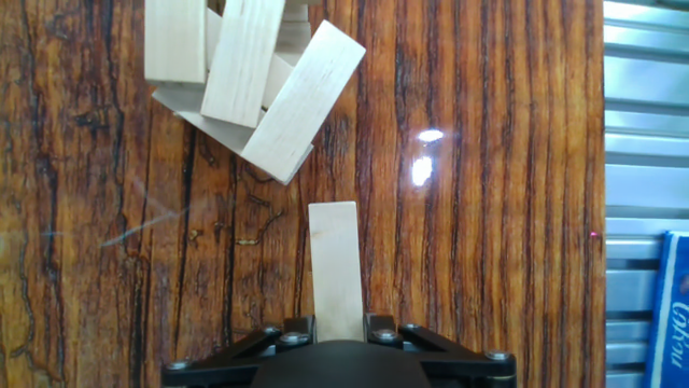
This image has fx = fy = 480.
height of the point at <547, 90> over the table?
~0.0 cm
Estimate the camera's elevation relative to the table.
~31.7 cm
